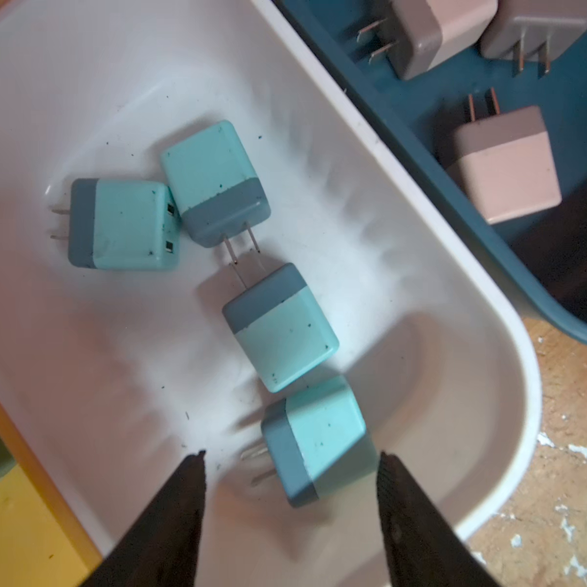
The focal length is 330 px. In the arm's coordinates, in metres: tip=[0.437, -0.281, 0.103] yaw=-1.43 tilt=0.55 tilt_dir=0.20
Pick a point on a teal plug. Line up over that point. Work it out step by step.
Teal plug: pixel (320, 436)
Spot straight below the gripper: (291, 410)
Offset right in the picture ≈ 0.014 m
Offset up in the picture ≈ -0.011 m
Picture right, in the arm's axes = (cos(yaw), sin(yaw)) = (cos(-1.43), sin(-1.43)) = (0.140, -0.990)
Picture up, in the arm's axes = (-sin(yaw), cos(yaw)) = (0.990, 0.140)
Move = offset right × picture right + offset up × picture up = 0.014 × (0.140, -0.990) + (-0.011) × (0.990, 0.140) = (-0.009, -0.015) m
New position = tip + move = (0.437, -0.281) + (-0.009, -0.015) = (0.428, -0.296) m
Length of the move = √((-0.009)² + (-0.015)²) = 0.017 m
Lined up to begin with (within 0.02 m)? 0.017 < 0.02, so yes
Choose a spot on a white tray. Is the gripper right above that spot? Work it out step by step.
White tray: pixel (15, 77)
Spot straight below the gripper: (291, 410)
Offset right in the picture ≈ -0.118 m
Offset up in the picture ≈ 0.137 m
Picture right, in the arm's axes = (cos(yaw), sin(yaw)) = (cos(-1.43), sin(-1.43)) = (0.140, -0.990)
Picture up, in the arm's axes = (-sin(yaw), cos(yaw)) = (0.990, 0.140)
Move = offset right × picture right + offset up × picture up = -0.118 × (0.140, -0.990) + 0.137 × (0.990, 0.140) = (0.119, 0.136) m
New position = tip + move = (0.437, -0.281) + (0.119, 0.136) = (0.556, -0.145) m
Length of the move = √(0.119² + 0.136²) = 0.181 m
Lined up (within 0.02 m)? 0.181 ≥ 0.02, so no
